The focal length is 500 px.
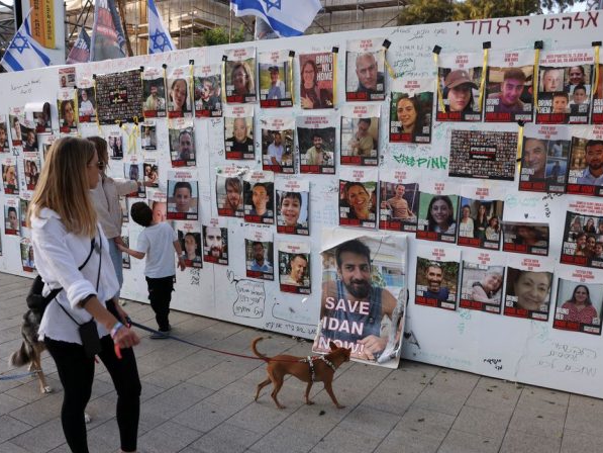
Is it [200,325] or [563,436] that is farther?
[200,325]

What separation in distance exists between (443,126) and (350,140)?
887 millimetres

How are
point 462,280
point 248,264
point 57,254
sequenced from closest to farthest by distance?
point 57,254 → point 462,280 → point 248,264

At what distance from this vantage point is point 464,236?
14.0 feet

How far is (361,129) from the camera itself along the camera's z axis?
463 centimetres

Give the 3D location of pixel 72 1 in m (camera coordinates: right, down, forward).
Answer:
(-14.73, -14.49, 33.04)

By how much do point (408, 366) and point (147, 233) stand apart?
121 inches

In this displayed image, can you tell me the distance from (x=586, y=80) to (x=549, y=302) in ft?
5.81

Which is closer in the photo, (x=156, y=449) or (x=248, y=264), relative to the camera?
(x=156, y=449)

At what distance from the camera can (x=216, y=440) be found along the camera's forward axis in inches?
141

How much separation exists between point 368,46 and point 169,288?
3275 millimetres

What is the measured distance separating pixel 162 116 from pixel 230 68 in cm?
116

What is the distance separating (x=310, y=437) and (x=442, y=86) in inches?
118

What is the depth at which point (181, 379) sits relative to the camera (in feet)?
14.9

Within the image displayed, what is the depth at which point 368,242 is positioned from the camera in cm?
476

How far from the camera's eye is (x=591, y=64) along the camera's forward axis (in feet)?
11.9

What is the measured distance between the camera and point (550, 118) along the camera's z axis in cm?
380

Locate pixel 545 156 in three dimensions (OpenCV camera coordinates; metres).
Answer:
(1.95, -0.56, 3.85)

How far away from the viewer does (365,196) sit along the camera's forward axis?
4.71m

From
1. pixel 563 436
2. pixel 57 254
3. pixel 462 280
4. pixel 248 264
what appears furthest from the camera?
pixel 248 264

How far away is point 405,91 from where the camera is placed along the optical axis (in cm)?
438

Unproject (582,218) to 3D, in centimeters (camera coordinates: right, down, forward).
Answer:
(221, -6, 380)

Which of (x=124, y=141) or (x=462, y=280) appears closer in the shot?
(x=462, y=280)
